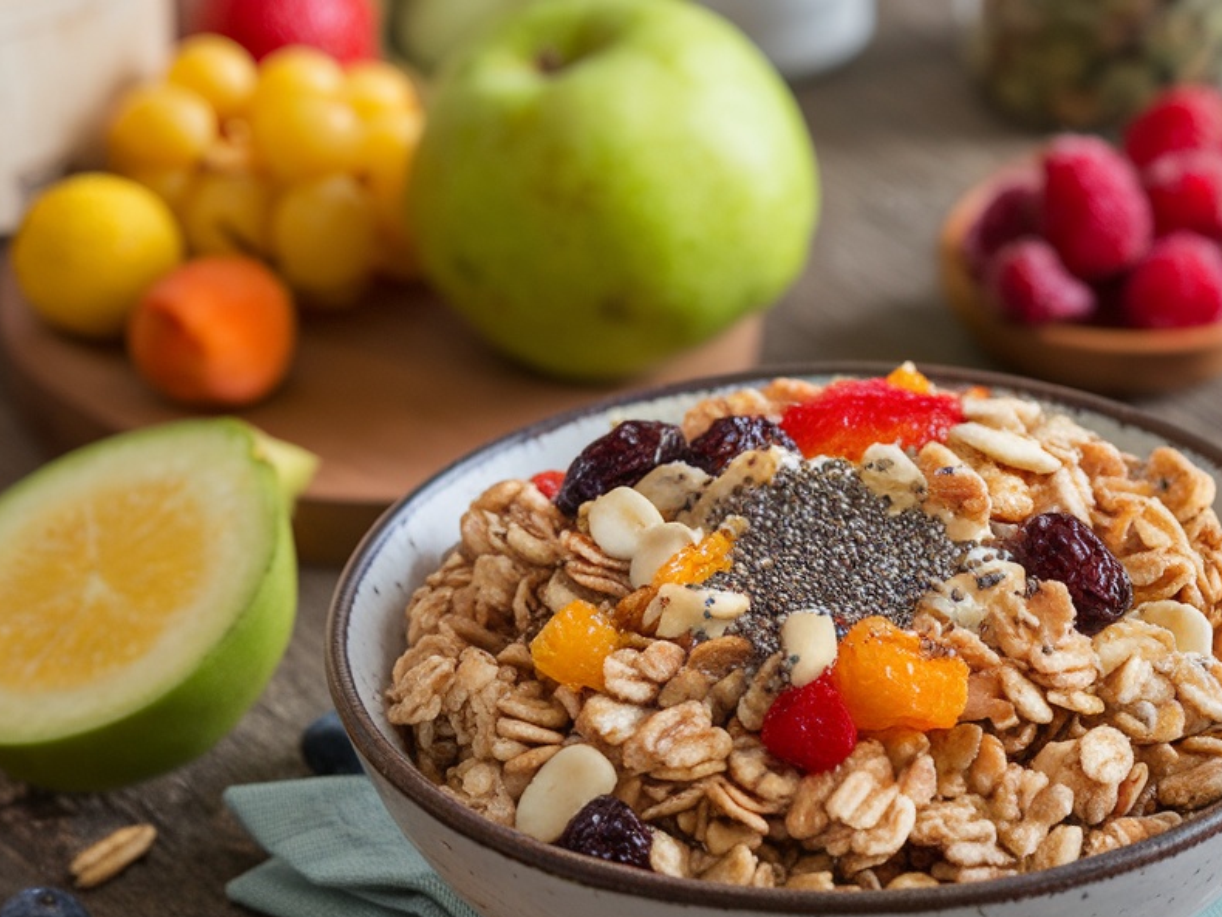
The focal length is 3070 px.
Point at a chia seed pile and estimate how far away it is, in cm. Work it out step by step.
Pixel: (829, 552)
Opposite edges: (732, 552), (970, 546)
Apparent size = √((970 - 732)² + (552 - 546)²) = 238 px
Physical size ≈ 3.5 cm
Depth = focal length × physical size / apparent size = 3070 × 3.5 / 238 = 45.1 cm
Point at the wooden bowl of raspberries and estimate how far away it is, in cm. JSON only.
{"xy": [1103, 255], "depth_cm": 61.0}
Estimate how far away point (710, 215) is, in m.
0.60
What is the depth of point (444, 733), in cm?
44.6
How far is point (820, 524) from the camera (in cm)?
45.3
